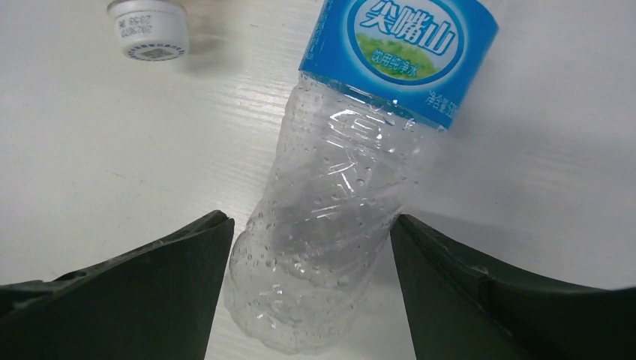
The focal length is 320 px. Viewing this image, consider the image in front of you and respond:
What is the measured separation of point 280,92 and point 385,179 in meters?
0.074

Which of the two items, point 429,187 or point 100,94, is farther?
point 100,94

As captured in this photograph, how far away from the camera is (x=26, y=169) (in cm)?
21.0

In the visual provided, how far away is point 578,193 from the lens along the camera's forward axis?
0.148 m

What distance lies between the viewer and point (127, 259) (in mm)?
81

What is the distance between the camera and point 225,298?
188 mm

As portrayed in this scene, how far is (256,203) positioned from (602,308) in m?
0.155

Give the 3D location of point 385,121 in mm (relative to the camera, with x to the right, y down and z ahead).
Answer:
(27, -22, 124)

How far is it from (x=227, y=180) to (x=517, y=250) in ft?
0.504

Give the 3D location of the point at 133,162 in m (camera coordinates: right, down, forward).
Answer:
(-0.110, -0.010, 0.193)

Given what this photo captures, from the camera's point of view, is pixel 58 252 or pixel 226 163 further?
pixel 58 252

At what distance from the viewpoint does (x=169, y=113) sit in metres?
0.185

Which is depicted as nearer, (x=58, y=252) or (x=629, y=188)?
(x=629, y=188)

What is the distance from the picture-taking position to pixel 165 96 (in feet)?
0.605

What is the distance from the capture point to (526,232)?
0.154 meters

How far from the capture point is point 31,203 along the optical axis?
0.213m

